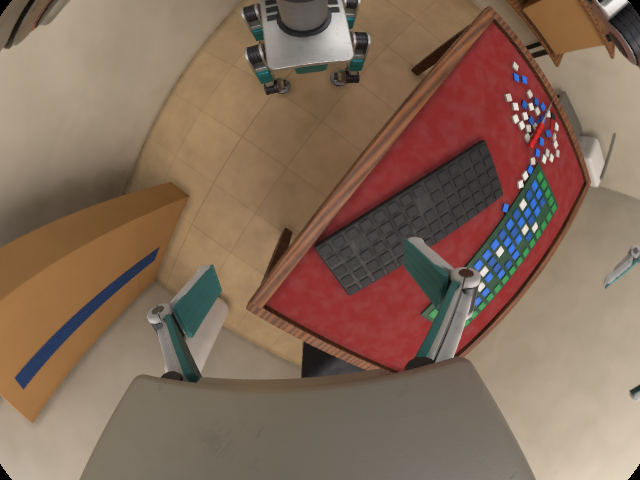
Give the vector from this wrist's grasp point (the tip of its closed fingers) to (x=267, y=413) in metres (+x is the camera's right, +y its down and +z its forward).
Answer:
(-0.002, 0.017, -0.131)

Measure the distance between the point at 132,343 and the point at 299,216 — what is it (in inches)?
52.73

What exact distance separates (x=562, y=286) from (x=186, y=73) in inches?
131.53

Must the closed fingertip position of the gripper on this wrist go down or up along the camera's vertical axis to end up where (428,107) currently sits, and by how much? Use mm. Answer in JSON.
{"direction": "up", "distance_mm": 389}

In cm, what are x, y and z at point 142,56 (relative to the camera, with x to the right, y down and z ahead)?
(-87.2, -90.2, 66.4)

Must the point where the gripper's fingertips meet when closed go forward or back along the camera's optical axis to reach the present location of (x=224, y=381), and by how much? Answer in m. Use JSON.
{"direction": "back", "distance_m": 0.116}

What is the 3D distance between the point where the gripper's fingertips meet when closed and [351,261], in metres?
0.499

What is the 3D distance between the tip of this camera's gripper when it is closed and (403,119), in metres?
0.543

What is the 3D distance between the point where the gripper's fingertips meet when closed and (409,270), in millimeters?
74

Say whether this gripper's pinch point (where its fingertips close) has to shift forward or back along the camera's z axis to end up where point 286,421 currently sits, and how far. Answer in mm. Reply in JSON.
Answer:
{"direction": "back", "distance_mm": 133}

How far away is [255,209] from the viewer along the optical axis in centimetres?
137.9

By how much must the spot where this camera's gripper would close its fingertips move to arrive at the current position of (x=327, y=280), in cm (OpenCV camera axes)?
(3.2, 10.4, 54.2)

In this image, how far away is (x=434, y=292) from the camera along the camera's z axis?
121 mm

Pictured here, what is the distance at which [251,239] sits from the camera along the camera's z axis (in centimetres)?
144.5

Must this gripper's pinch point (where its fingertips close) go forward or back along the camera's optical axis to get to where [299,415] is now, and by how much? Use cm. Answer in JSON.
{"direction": "back", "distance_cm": 13.2}

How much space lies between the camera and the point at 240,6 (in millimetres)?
898

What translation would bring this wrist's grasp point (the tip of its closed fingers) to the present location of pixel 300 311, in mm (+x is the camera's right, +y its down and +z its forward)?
(-56, 217, 582)

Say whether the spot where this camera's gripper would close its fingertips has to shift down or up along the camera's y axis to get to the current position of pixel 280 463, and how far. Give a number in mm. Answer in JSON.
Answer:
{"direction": "down", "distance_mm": 21}

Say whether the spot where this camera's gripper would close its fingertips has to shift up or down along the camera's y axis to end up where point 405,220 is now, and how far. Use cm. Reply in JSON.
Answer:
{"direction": "up", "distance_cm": 7.4}

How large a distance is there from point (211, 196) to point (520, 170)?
1570 millimetres
